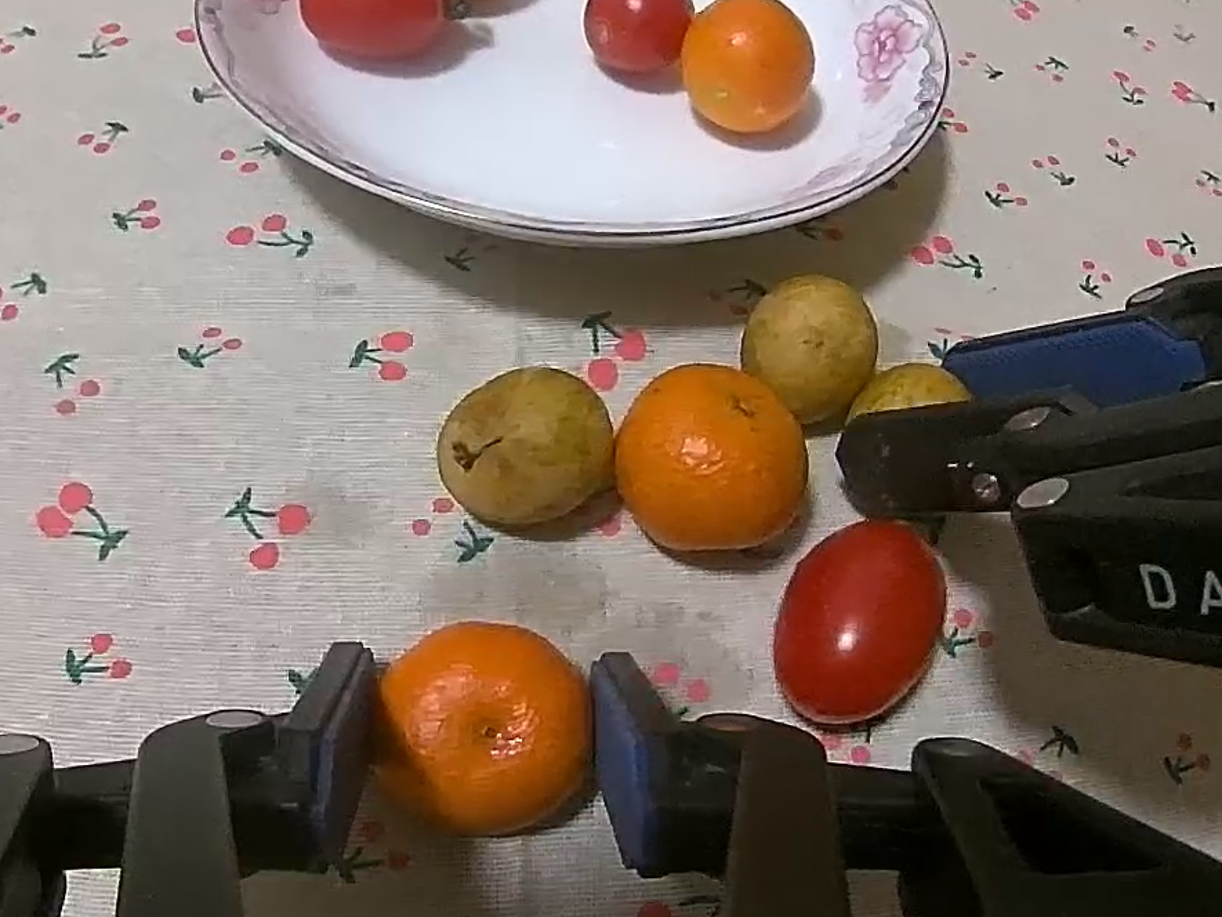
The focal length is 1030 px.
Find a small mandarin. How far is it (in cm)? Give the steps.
Pixel: (485, 729)
Opposite edges: (484, 836), (487, 623)
Size in pixels = √((487 − 484)² + (836 − 623)²) = 213 px
Actual size ≈ 3.1 cm
Depth = focal length × actual size ÷ size in pixels = 1030 × 3.1 ÷ 213 = 15.0 cm
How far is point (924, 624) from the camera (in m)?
0.162
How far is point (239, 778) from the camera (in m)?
0.105
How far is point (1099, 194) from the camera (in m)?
0.250
